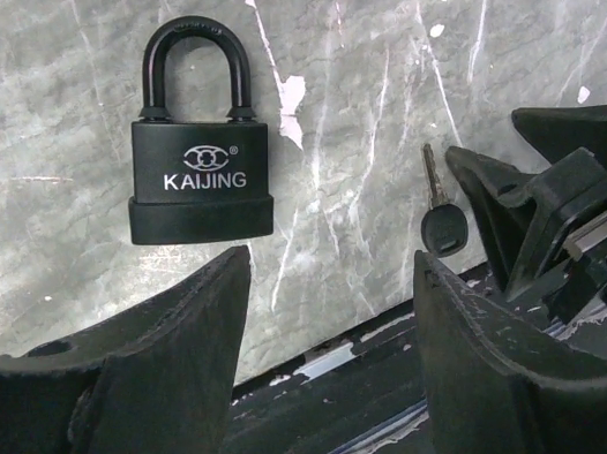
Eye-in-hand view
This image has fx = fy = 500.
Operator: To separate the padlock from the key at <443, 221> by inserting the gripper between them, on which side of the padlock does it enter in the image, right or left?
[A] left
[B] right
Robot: B
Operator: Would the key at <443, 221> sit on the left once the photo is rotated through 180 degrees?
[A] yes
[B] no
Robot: A
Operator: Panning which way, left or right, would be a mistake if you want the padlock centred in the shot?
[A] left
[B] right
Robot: B
